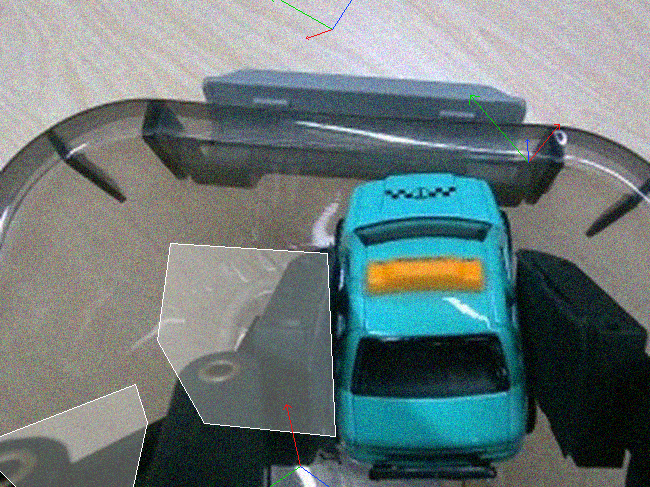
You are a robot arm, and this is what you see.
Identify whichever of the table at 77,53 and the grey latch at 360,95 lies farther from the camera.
table

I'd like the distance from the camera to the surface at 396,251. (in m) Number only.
0.092

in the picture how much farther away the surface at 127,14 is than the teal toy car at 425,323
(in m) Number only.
0.208

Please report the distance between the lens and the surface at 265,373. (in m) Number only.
0.074

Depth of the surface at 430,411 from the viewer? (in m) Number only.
0.081

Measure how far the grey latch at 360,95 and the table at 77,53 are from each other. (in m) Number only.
0.224

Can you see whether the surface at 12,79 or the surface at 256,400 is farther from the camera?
surface at 12,79

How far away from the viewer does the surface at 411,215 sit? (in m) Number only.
0.097

